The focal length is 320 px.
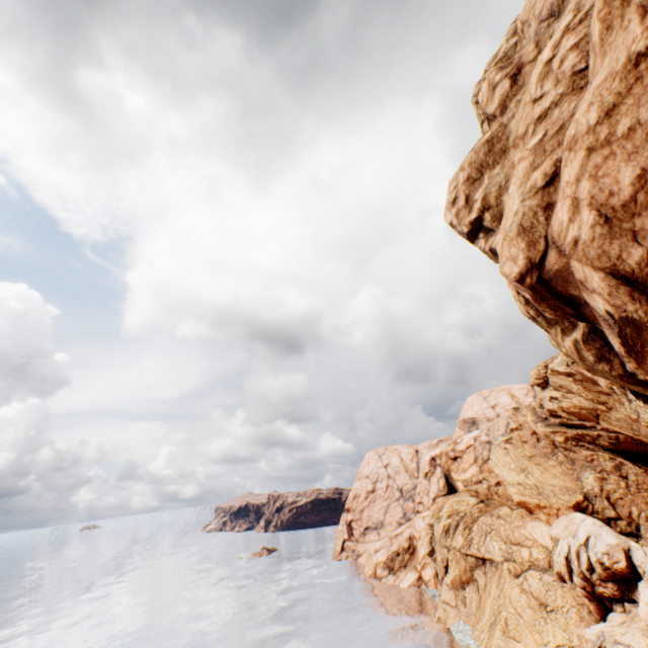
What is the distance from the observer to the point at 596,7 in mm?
4504

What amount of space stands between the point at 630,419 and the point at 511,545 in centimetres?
2715

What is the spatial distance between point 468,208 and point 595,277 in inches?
219

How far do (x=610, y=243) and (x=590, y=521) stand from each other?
161ft

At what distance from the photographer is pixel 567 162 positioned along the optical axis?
192 inches

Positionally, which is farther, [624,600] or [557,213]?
[624,600]

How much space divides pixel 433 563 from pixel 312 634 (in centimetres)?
2303

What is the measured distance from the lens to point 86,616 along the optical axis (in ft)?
223

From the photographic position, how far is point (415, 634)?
45406 mm

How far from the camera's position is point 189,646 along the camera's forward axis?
1955 inches

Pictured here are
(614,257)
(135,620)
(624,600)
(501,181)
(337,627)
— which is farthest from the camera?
(135,620)

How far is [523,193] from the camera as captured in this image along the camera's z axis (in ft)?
19.8

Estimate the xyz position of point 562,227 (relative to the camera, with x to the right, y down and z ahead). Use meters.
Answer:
(3.71, -1.50, 5.04)

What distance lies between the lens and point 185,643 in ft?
167

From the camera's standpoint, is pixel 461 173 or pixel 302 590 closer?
pixel 461 173

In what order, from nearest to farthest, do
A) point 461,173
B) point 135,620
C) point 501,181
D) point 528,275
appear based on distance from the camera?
point 528,275 → point 501,181 → point 461,173 → point 135,620

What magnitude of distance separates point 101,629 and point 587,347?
9020 cm

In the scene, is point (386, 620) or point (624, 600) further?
point (386, 620)

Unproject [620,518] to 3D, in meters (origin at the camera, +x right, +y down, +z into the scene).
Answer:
(34.53, 22.73, 37.78)

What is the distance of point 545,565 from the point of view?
42.9 meters

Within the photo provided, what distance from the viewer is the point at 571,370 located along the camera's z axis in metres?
35.2

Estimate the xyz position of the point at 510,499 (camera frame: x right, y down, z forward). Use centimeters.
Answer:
(3292, 3096, 5709)

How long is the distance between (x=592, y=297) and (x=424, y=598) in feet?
237
